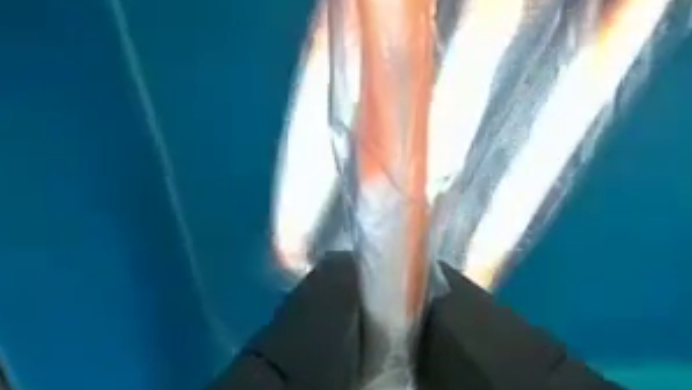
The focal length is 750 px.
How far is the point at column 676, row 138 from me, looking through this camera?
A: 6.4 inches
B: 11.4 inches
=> A
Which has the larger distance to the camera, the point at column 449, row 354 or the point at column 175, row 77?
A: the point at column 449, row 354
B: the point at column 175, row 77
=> B
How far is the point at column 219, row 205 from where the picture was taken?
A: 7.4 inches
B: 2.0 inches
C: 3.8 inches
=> A
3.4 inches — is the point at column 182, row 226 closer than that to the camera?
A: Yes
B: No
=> B
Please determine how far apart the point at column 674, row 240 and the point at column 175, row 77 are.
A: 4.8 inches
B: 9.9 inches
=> A
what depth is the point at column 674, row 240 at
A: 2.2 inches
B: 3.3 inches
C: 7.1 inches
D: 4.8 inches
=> C
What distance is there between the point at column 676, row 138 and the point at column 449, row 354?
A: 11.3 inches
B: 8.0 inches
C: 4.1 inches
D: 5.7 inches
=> C
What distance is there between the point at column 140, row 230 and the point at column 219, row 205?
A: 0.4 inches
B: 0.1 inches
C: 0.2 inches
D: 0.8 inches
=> D
